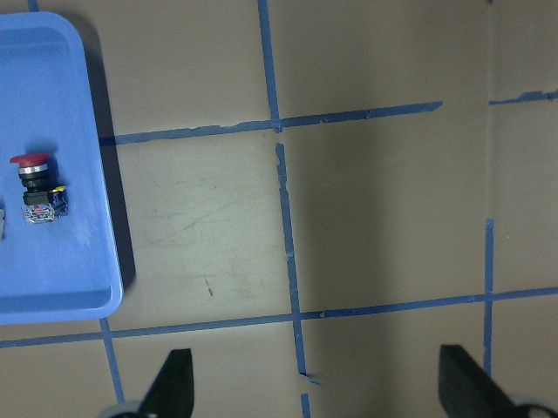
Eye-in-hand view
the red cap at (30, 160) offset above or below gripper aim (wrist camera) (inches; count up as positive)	3.1
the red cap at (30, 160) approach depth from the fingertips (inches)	10.8
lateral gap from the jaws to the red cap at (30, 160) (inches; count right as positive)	-11.0
